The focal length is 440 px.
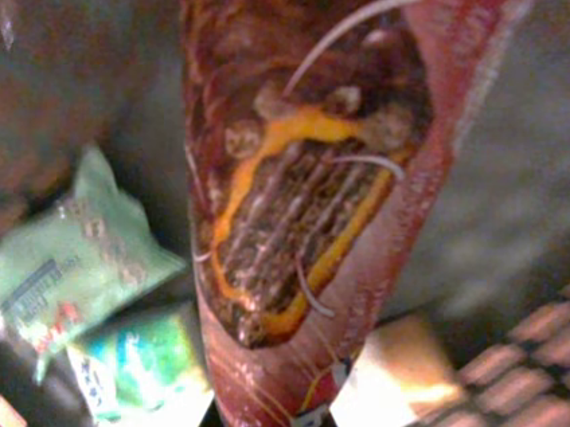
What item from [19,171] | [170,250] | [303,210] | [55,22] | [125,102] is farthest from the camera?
[170,250]

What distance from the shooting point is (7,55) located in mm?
149

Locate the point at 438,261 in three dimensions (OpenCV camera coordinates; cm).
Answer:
(8.6, 2.7, 24.6)

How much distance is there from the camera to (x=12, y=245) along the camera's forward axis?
22.8cm

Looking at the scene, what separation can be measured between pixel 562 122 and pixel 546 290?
9.1 cm

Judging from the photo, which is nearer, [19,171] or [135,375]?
[19,171]

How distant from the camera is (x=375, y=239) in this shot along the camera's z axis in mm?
66

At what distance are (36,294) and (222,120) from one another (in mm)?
210

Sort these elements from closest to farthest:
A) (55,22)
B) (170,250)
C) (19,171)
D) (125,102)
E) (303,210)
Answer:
(303,210)
(55,22)
(19,171)
(125,102)
(170,250)

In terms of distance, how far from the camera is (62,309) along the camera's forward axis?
0.737 feet

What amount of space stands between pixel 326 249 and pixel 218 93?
27 millimetres

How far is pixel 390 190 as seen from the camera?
0.211 ft

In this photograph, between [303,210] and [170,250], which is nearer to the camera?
[303,210]

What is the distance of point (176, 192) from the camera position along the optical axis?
9.84 inches

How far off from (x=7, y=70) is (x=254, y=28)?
13.8cm

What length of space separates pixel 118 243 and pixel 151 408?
0.101 m

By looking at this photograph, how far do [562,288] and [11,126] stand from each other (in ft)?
0.921

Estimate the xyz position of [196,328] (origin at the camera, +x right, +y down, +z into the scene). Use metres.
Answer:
(-0.049, 0.064, 0.242)

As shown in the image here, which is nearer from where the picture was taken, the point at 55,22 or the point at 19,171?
the point at 55,22

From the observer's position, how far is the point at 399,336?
0.223 m

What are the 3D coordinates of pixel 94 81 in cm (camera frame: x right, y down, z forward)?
(-8.7, -6.1, 19.8)

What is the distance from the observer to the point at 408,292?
25.0 cm

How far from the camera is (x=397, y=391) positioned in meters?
0.214
